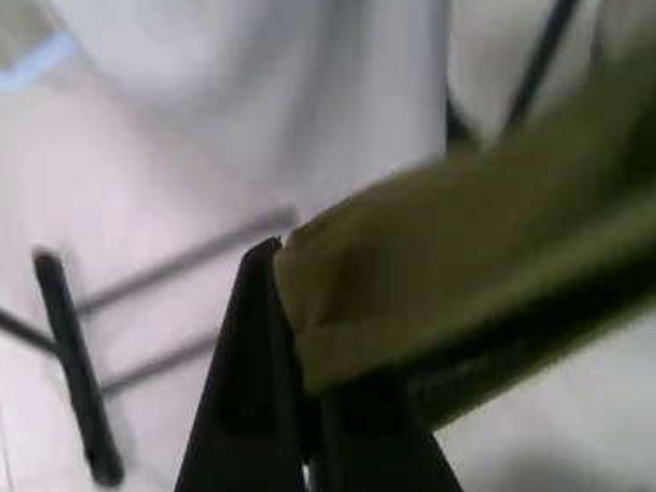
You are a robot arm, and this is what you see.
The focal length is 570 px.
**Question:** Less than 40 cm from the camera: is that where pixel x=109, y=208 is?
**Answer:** No

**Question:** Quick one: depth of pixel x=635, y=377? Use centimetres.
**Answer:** 83.7 cm

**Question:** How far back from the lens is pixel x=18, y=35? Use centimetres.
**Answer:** 104.8 cm

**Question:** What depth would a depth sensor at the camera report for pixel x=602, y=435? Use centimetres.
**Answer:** 80.4 cm

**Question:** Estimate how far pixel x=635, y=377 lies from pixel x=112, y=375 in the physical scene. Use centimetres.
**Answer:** 74.9 cm

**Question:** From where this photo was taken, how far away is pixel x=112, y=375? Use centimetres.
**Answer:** 83.5 cm

